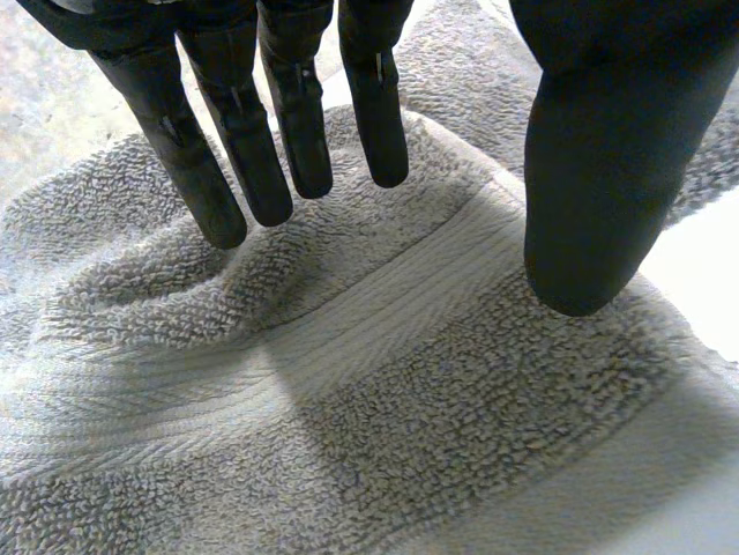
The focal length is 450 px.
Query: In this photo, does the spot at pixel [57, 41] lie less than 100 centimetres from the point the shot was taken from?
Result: Yes.
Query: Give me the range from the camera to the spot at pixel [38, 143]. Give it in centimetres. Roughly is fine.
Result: Approx. 57 centimetres.
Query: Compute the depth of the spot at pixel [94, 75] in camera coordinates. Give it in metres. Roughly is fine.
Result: Approx. 0.57 metres.
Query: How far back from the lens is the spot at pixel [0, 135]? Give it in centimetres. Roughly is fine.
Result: Approx. 55 centimetres.
